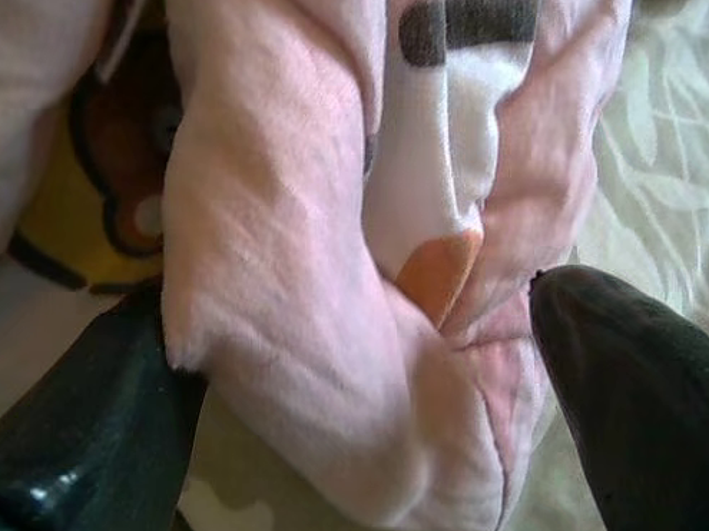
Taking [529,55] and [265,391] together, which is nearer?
[265,391]

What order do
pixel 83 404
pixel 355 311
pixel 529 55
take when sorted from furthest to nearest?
pixel 529 55 → pixel 355 311 → pixel 83 404

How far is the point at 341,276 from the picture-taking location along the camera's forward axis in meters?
0.079

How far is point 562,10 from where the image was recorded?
0.110 meters

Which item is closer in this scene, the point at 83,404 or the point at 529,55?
the point at 83,404

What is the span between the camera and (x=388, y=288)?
0.337 feet

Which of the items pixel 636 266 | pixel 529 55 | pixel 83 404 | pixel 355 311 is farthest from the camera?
pixel 636 266

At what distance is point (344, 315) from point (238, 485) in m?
0.088

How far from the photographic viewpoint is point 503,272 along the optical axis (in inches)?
4.55

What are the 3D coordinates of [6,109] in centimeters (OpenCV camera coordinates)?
(-4.6, -2.0, 7.4)

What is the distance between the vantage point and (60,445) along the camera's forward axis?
0.057m

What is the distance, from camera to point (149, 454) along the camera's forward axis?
0.068 meters

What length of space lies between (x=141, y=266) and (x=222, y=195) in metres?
0.050

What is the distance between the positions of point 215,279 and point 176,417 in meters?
0.021

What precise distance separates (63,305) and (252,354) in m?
0.062

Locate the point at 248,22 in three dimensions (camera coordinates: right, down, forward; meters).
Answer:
(-0.013, -0.030, 0.069)

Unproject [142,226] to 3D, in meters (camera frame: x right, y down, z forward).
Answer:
(-0.041, -0.007, 0.108)

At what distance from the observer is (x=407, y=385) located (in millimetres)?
102

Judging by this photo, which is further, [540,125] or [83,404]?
[540,125]

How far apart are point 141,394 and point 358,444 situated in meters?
0.041

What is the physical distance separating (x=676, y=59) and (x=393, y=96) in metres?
0.134

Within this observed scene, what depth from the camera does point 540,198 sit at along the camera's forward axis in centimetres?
11.8

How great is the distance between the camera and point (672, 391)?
6.7cm
